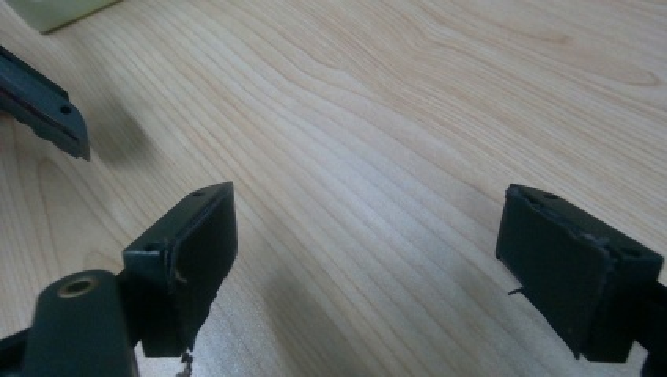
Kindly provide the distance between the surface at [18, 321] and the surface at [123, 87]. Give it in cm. 11.4 centimeters
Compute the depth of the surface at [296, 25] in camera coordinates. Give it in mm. The surface at [296, 25] sits about 188 millimeters away.
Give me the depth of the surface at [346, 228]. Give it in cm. About 12.3 centimeters from the camera.
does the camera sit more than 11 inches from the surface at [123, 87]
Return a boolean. False
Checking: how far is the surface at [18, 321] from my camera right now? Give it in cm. That's 10.5 centimeters.
